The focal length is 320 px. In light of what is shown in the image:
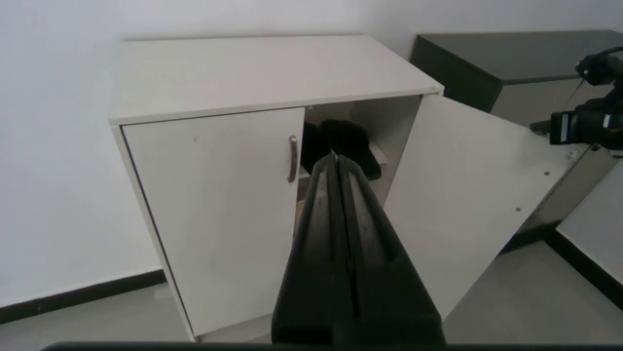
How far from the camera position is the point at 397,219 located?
0.801 meters

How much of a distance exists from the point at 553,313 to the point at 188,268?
1.376 m

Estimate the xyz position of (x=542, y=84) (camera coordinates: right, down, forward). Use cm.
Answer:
(49.7, -20.3, 67.5)

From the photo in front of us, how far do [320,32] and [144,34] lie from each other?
36.6cm

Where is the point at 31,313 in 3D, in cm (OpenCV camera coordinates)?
(-83.1, 40.0, 94.5)

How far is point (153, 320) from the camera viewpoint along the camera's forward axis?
991mm

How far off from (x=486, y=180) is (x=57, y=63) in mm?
832

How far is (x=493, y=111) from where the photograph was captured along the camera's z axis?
2.197ft

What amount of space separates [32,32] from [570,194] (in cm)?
168.5

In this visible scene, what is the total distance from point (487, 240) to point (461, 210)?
0.259ft

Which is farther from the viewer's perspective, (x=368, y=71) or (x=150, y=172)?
(x=368, y=71)

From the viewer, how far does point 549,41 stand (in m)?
0.882

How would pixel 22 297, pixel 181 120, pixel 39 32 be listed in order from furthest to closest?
pixel 22 297 > pixel 39 32 > pixel 181 120

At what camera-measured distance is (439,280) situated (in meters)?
0.798

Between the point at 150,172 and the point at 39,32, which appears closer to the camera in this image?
the point at 150,172

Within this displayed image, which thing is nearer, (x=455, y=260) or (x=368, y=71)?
(x=368, y=71)

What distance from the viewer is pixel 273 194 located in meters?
0.579

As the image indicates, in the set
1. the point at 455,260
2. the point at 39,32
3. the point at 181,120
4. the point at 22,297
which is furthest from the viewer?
the point at 22,297

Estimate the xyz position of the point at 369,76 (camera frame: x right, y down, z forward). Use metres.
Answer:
(0.105, -0.182, 0.565)

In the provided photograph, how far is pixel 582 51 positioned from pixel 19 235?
1508 millimetres

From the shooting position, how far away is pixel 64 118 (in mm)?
651

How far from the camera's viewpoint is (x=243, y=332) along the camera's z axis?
0.970m

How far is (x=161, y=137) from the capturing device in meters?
0.422
